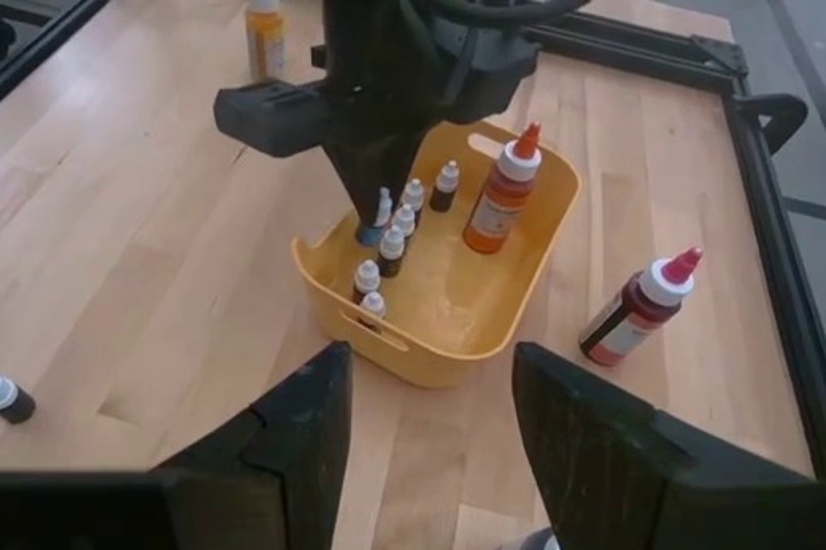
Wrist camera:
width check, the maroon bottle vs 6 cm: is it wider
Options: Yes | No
No
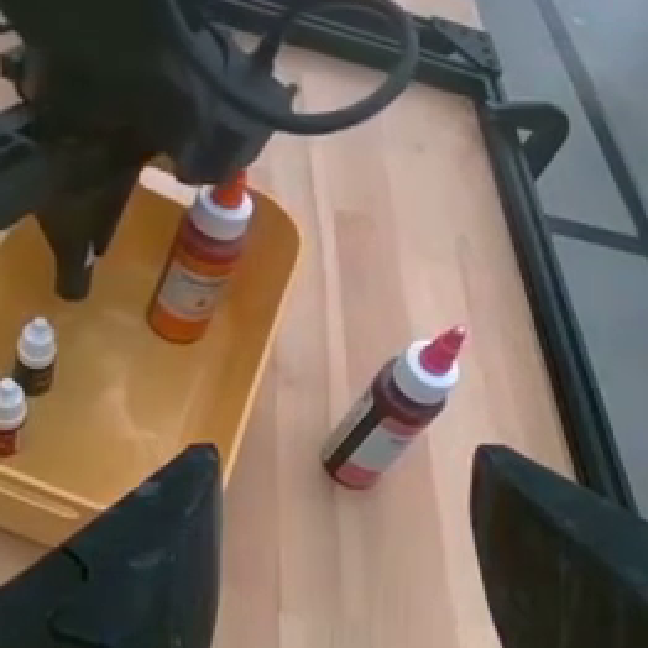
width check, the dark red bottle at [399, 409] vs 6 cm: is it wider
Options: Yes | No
No
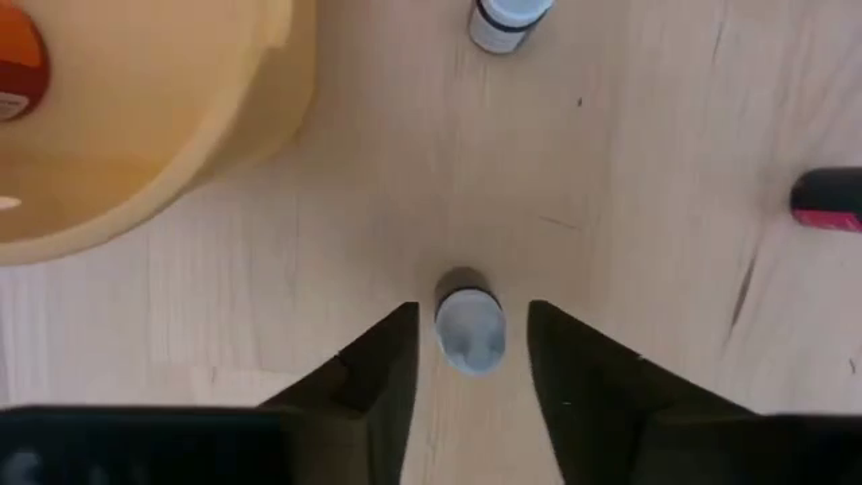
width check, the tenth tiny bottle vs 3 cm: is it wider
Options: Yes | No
No
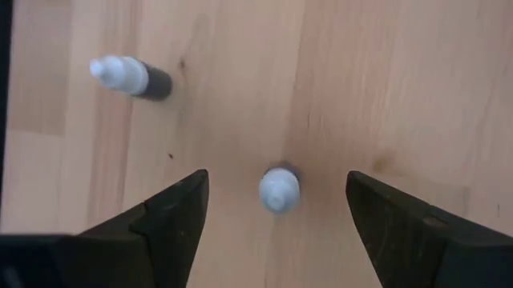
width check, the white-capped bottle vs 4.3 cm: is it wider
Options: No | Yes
No
